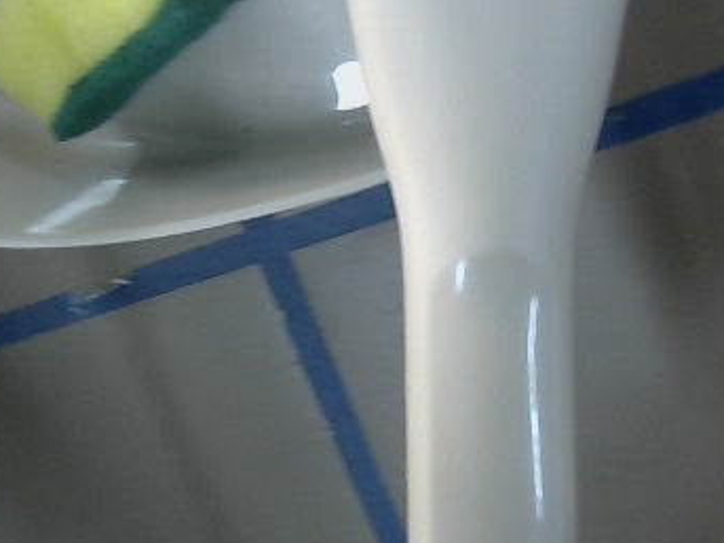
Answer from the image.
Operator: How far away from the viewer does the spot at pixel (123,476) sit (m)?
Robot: Close to 0.312 metres.
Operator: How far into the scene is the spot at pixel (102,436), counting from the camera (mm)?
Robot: Around 308 millimetres.
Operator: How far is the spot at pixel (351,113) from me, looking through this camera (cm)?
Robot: The spot at pixel (351,113) sits about 25.1 centimetres away.
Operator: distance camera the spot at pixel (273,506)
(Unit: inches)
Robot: It's roughly 11.9 inches from the lens.
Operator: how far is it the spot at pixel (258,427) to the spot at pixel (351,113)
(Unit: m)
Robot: Looks like 0.101 metres.
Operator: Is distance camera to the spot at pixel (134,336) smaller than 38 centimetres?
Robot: yes
